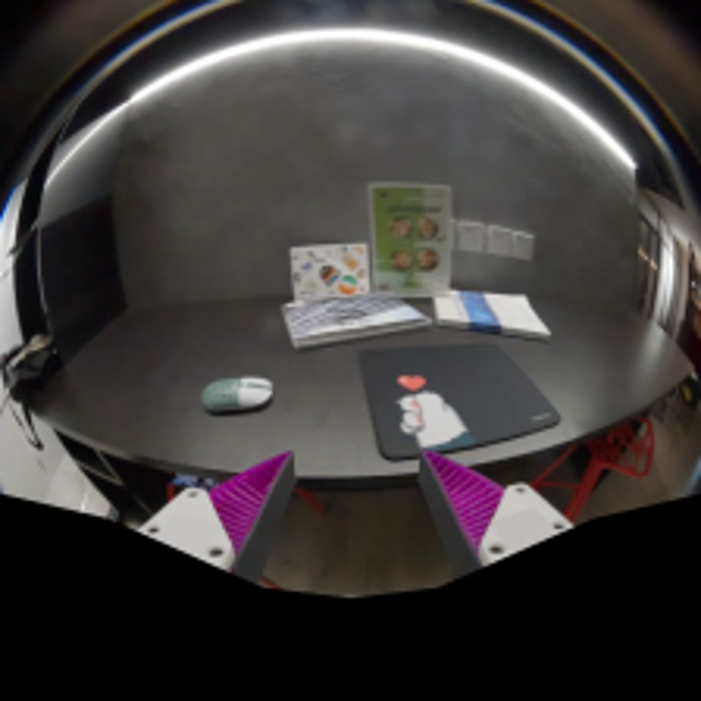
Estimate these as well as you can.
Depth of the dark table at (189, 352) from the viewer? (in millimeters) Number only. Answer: 501
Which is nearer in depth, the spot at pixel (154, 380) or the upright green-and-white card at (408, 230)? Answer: spot at pixel (154, 380)
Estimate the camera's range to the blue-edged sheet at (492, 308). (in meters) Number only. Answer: 0.641
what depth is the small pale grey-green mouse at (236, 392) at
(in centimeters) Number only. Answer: 35.6
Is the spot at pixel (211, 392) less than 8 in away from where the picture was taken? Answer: No
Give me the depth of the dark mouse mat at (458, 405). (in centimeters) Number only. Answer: 36.2
